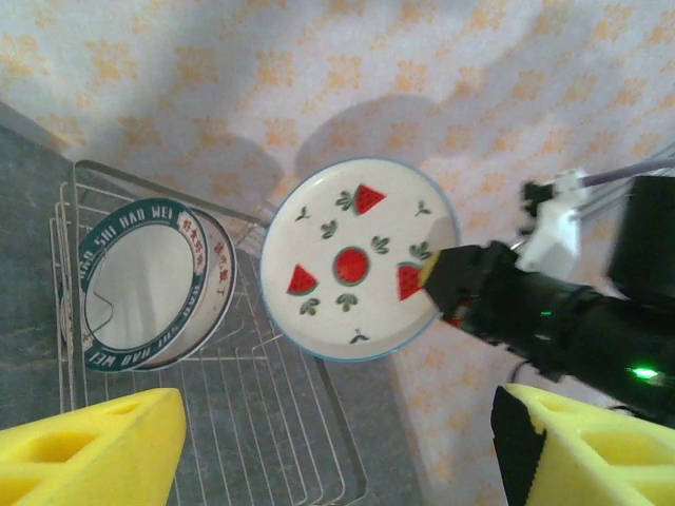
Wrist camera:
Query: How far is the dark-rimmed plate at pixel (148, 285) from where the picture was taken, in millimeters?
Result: 415 millimeters.
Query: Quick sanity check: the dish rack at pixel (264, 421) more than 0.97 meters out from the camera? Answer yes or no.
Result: No.
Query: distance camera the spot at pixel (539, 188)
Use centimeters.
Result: 29.8 centimeters.
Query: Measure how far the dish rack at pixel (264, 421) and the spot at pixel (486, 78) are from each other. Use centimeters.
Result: 57.9 centimeters.
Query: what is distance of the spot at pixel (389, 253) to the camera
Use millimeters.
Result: 399 millimeters.
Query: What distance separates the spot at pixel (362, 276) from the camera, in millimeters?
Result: 403 millimeters.
